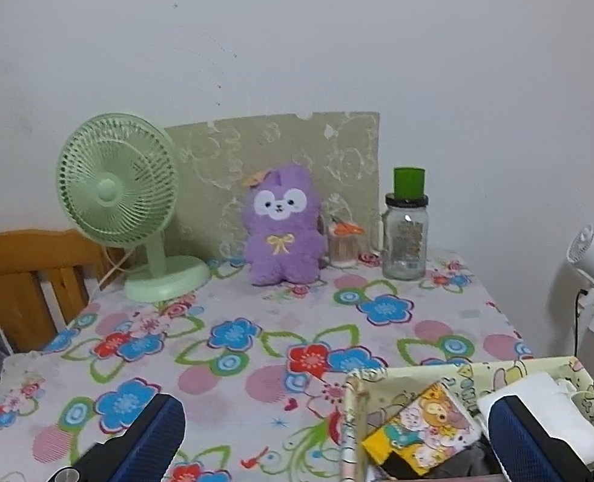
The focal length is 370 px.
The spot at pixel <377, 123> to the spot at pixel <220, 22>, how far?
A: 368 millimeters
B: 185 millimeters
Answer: A
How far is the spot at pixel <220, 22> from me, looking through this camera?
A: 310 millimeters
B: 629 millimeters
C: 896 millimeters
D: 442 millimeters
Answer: B
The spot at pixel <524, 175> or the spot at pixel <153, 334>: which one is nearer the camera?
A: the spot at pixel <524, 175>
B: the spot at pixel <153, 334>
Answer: B
